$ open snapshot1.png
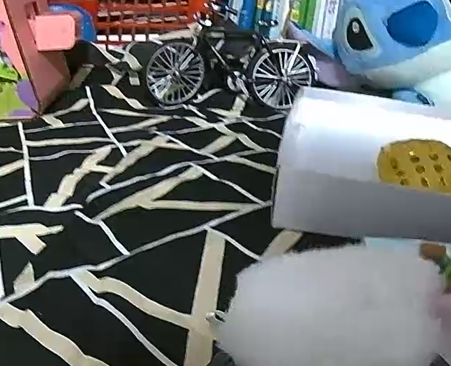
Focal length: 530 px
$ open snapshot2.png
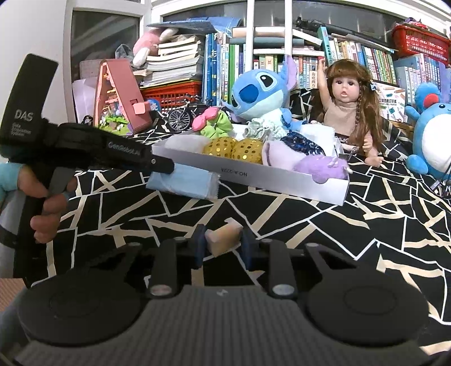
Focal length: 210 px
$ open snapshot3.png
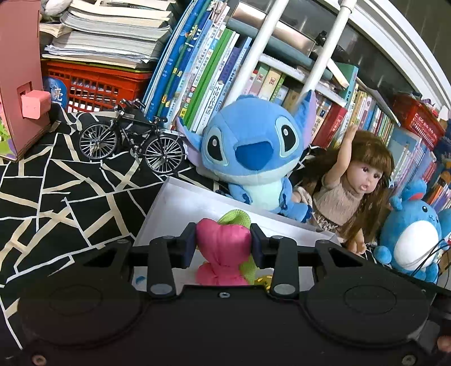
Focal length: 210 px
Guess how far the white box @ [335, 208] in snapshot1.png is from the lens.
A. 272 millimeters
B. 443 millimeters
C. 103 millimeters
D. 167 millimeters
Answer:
A
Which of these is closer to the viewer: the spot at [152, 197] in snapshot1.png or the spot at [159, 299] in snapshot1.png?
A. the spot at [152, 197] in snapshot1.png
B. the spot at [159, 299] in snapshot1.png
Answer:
B
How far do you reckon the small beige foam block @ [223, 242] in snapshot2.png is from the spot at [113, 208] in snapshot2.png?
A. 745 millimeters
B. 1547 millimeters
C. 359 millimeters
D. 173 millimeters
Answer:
D
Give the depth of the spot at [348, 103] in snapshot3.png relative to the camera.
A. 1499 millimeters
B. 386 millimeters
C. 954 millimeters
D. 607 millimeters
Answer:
B
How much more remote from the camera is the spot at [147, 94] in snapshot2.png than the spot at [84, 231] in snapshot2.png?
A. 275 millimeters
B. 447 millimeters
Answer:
B
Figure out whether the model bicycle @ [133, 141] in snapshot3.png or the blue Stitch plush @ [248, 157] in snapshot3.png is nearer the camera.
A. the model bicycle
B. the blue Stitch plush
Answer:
B
